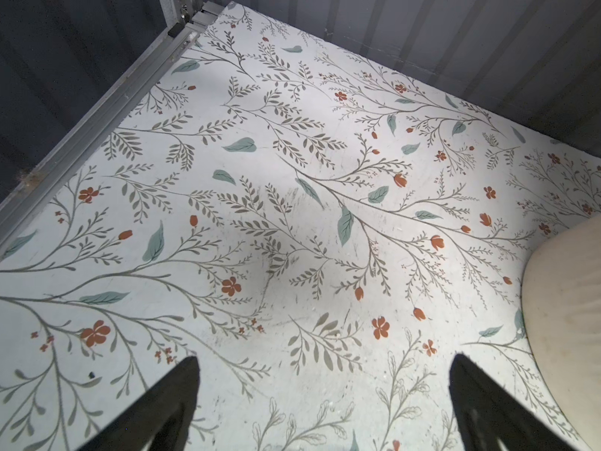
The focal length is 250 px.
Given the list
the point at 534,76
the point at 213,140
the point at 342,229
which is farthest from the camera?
the point at 534,76

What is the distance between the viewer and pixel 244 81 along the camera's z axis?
0.302 metres

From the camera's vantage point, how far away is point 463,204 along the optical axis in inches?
10.70

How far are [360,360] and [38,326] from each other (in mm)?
224

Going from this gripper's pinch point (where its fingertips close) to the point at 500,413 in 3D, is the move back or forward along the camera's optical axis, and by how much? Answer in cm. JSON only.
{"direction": "back", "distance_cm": 3.2}

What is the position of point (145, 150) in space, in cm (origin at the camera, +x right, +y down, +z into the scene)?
(-14.2, -6.4, 24.9)

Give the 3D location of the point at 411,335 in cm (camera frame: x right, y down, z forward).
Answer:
(9.6, 8.8, 20.8)

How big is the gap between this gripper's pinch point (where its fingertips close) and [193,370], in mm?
46

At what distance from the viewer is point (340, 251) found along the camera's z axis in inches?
9.12

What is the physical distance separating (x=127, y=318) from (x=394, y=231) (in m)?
0.232

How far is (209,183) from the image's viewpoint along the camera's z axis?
0.243 meters

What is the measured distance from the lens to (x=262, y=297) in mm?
208

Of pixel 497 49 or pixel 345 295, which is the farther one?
pixel 497 49

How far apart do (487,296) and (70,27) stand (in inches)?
18.88

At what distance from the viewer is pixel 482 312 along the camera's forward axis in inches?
8.80

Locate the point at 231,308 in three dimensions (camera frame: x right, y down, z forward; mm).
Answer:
(-53, 60, 202)

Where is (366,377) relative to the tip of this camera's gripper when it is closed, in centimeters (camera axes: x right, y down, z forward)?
(4.4, 5.9, 9.9)

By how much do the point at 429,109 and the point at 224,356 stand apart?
358mm

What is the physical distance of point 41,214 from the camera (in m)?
0.215

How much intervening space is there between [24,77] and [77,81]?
0.167 feet

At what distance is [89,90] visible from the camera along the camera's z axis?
1.022 ft

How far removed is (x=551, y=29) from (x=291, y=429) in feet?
1.566

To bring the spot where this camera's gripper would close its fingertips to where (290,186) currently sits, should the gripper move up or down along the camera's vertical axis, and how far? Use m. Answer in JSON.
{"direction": "up", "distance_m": 0.086}

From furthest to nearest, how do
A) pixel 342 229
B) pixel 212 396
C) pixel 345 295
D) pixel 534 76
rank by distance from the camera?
pixel 534 76 > pixel 342 229 > pixel 345 295 > pixel 212 396

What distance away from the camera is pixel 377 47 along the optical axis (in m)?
0.360

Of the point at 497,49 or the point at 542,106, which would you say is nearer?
the point at 497,49

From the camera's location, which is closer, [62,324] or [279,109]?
[62,324]
